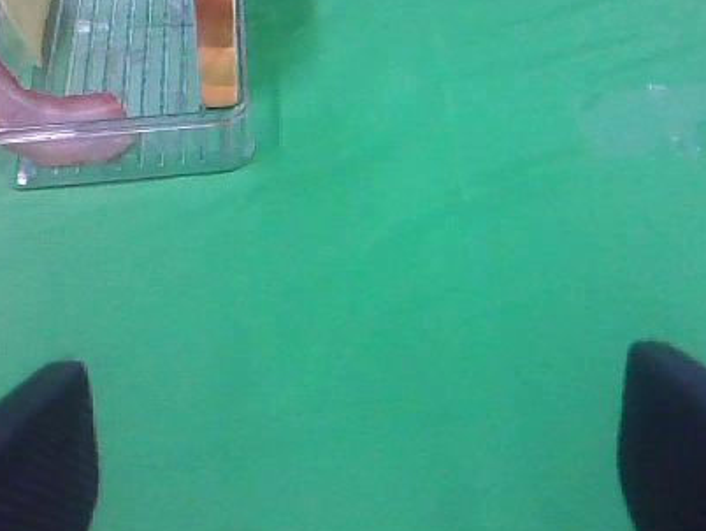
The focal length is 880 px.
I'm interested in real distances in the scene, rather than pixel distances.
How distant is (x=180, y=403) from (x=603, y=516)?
17.9 cm

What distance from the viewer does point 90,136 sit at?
426 millimetres

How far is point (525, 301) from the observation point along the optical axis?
16.20 inches

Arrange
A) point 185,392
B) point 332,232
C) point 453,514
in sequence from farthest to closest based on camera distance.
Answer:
point 332,232 > point 185,392 > point 453,514

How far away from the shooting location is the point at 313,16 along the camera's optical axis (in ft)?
1.717

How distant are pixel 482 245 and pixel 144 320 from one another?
16.4 centimetres

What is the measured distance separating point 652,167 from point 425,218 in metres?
0.124

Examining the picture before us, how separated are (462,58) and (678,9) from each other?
140mm

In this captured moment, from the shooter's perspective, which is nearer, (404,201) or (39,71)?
(404,201)

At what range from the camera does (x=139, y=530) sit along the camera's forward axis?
0.355 meters

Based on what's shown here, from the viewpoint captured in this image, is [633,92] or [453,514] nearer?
[453,514]

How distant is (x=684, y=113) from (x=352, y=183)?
0.188 m

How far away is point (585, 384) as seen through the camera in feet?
1.275

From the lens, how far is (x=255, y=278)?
419mm

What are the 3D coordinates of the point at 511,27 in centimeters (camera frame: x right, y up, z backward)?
(9.6, 14.3, -51.8)

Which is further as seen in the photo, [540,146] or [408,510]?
[540,146]

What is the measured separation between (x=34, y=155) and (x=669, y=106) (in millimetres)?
340

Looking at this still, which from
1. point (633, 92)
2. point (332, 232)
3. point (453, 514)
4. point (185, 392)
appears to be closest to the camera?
point (453, 514)

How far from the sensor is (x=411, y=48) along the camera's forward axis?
507 mm

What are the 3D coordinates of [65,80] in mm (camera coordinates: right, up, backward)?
(-164, 106, -494)

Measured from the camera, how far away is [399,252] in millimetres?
427

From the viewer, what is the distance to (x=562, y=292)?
41.4 centimetres

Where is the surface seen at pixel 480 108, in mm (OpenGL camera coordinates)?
(71, 87, -481)
